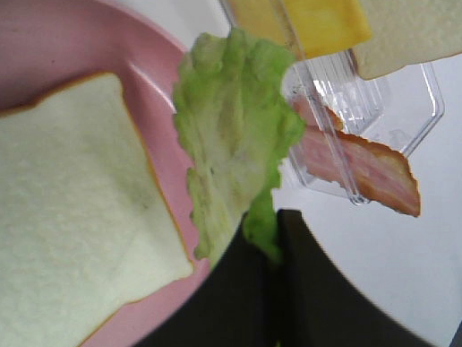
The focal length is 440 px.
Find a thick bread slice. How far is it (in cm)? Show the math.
Position in the image: (82, 241)
Edge pixels: (9, 112), (95, 329)
Apparent size = √((95 - 9)² + (329 - 112)²) = 233 px
Actual size ≈ 9.6 cm
Depth = focal length × actual size / apparent size = 440 × 9.6 / 233 = 18.1 cm
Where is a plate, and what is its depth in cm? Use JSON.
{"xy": [52, 33], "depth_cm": 19.6}
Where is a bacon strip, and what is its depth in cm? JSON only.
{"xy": [380, 169], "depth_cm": 24.6}
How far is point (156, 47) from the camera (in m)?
0.211
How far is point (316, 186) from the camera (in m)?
0.308
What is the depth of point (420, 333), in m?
0.416
